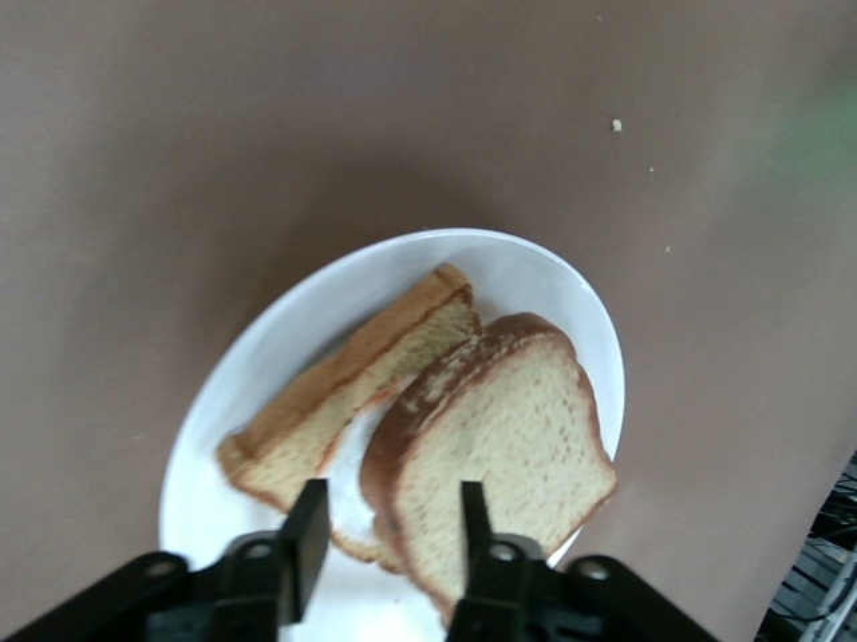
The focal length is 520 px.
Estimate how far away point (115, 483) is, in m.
0.199
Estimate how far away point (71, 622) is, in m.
0.094
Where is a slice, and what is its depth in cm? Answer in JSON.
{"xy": [501, 415], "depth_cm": 19.9}
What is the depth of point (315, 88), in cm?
19.1
